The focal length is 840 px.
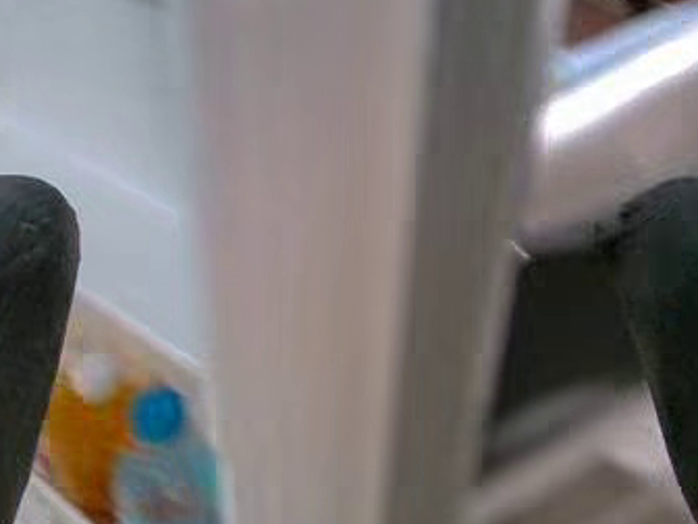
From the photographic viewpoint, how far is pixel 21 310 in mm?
81

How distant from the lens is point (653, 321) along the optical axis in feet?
0.310

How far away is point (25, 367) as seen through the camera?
83 mm

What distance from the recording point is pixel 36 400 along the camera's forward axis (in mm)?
89

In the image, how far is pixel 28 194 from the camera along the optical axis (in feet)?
0.298

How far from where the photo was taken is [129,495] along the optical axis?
485 mm

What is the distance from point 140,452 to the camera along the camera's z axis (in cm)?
46.7
